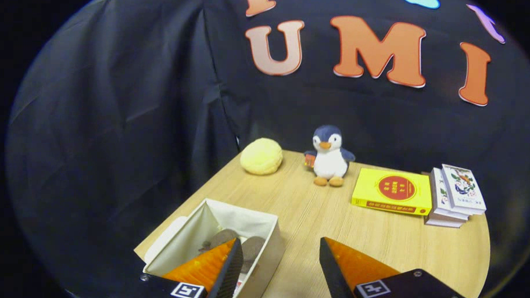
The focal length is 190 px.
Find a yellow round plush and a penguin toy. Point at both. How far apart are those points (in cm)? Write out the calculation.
Yellow round plush: at (262, 155), depth ≈ 72.0 cm
Penguin toy: at (332, 155), depth ≈ 65.0 cm
Difference across the image ≈ 24.9 cm
Depth difference = 72.0 − 65.0 = 7.0 cm
Total distance = √(difference across the image² + depth difference²) = √(24.9² + 7.0²) = 25.9 cm
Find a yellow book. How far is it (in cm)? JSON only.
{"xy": [393, 190], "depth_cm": 53.5}
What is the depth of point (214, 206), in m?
0.43
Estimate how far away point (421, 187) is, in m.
0.51
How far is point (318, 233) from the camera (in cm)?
50.0
